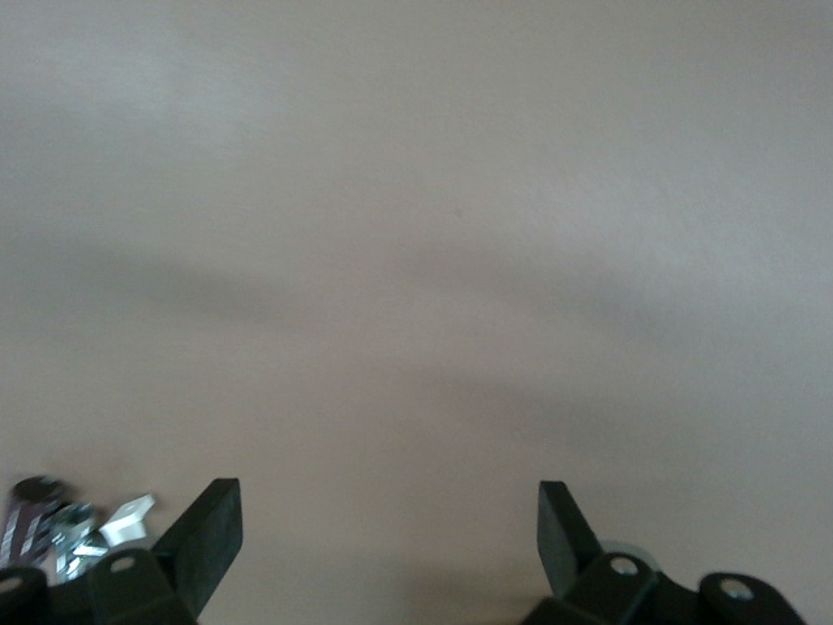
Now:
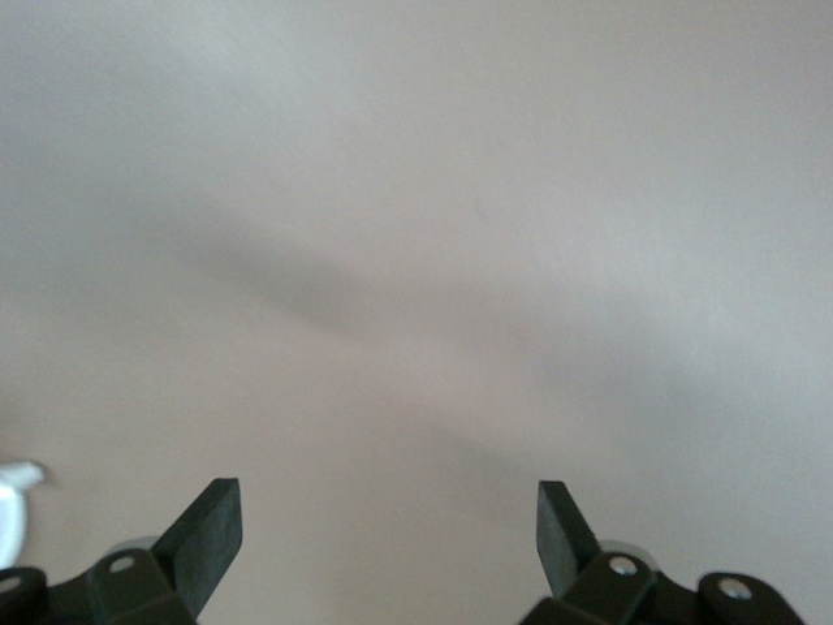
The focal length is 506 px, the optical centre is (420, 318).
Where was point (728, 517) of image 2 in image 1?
[705, 415]
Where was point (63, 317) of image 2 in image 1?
[151, 376]
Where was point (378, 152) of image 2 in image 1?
[374, 194]
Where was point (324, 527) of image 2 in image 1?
[392, 496]
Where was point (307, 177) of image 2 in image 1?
[323, 225]
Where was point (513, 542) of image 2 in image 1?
[543, 473]
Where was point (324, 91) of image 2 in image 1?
[323, 156]
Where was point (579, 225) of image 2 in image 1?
[542, 216]
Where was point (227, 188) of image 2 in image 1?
[262, 247]
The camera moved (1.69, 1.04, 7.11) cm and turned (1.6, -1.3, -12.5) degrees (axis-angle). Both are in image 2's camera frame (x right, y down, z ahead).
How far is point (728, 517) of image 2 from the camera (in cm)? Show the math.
Same point in image 1: (705, 415)
Lens distortion: small
Without the rotation = (705, 415) rotated by (-1.6, 1.3, 12.5) degrees = (692, 493)
Shift in x = 692 - 728 = -36 px
Pixels from centre = 692 - 420 = 272 px
Depth = (focal length * move right - pixels from centre * move ahead) / shift = (506 * 1.69 - 272 * 7.11) / (-36) = (855.14 - 1933.92) / (-36) = -1078.78 / (-36) = 30.0 cm
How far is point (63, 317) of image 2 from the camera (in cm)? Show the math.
Same point in image 1: (151, 376)
Lens distortion: small
Without the rotation = (151, 376) rotated by (-1.6, 1.3, 12.5) degrees = (157, 332)
Shift in x = 157 - 63 = 94 px
Pixels from centre = 157 - 420 = -263 px
Depth = (focal length * move right - pixels from centre * move ahead) / shift = (506 * 1.69 - (-263) * 7.11) / 94 = (855.14 - (-1869.93)) / 94 = 2725.07 / 94 = 29.0 cm
